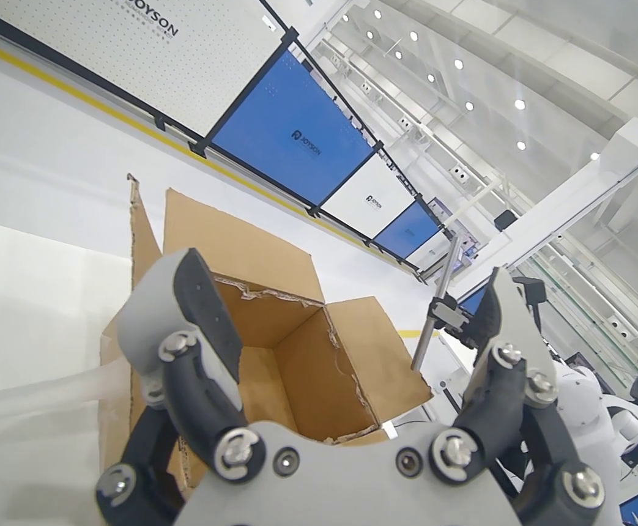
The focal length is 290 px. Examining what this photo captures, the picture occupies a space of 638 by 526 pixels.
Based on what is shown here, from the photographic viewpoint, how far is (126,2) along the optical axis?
5.238 feet

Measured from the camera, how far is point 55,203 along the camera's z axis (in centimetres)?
125.3

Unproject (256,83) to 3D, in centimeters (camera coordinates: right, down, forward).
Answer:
(-47.9, -136.7, 221.2)

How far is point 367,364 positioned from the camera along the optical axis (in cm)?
52.2

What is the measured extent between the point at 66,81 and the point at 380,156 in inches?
107.07

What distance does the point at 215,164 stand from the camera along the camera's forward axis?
2.518 meters

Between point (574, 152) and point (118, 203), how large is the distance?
29.799ft

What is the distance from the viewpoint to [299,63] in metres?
2.209

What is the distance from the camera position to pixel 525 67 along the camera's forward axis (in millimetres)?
6390

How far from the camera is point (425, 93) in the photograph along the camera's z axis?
8.160 metres

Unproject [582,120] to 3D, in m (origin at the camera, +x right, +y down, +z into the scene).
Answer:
(6.290, -3.433, 6.070)

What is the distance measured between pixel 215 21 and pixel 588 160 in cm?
843.9

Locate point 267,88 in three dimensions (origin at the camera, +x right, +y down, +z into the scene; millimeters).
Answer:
(-409, -1362, 2263)

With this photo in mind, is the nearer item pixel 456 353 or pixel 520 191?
pixel 456 353

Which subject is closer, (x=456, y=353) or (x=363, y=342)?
(x=363, y=342)

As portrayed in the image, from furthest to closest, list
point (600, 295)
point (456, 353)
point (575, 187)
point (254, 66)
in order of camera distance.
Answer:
point (600, 295), point (575, 187), point (254, 66), point (456, 353)

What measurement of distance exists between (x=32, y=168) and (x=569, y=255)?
10084 mm

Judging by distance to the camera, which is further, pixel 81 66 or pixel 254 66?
pixel 254 66

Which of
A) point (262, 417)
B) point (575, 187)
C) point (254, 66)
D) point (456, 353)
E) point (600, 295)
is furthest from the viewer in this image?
point (600, 295)

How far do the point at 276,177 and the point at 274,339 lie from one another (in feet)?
8.593

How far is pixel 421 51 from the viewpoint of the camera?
7845 millimetres

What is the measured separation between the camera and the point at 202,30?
1.835m

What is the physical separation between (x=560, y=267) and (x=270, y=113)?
8893 mm
